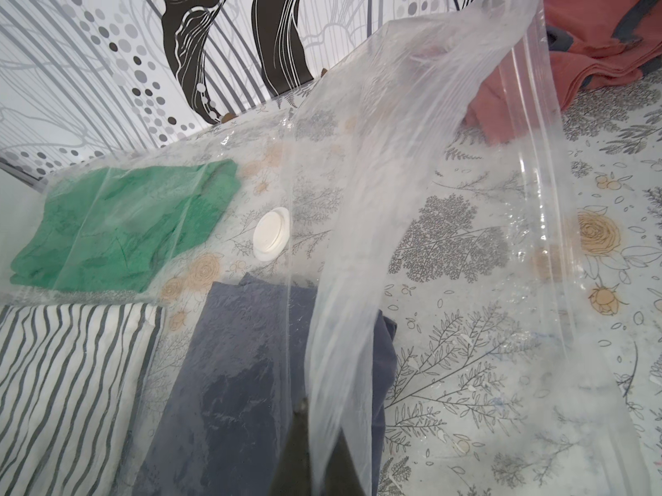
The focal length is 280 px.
Q: Of point (203, 59) and the striped cloth at (28, 387), is the latter farther from the camera?
A: no
Q: Which has the larger distance to the camera, point (466, 436) or the green cloth at (123, 227)?
A: green cloth at (123, 227)
Q: What is the true 3D distance from the striped cloth at (28, 387) to the green cloth at (123, 227) (cm)? Roughly is fine.
A: 19
Q: Estimate the distance from the camera to point (595, 54). Measure in cm. Roughly is fine.
A: 30
Q: Does the gap between the lens and point (618, 116) exceed 50 cm?
A: no
Q: What is the depth value of point (636, 242) (cm)? Roughly is fine.
A: 24
Q: Looking at this photo, what's the depth of point (32, 388) (cm)? Roughly is fine.
A: 28
Q: What depth does the camera see point (444, 182) at (cm)? Roughly is fine.
A: 30
